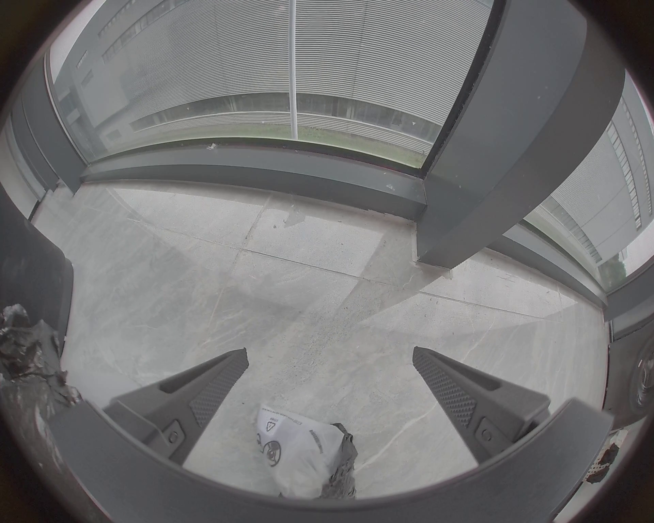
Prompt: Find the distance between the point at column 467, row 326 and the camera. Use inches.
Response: ~8.3 inches.

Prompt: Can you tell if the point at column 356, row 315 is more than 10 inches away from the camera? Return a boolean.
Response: False

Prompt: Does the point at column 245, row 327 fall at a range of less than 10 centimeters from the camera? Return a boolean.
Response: False

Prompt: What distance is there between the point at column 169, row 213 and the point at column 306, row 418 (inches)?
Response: ~15.4 inches.

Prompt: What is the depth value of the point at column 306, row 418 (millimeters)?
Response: ~163 millimeters.

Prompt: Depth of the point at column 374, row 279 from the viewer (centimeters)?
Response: ~23.9 centimeters.

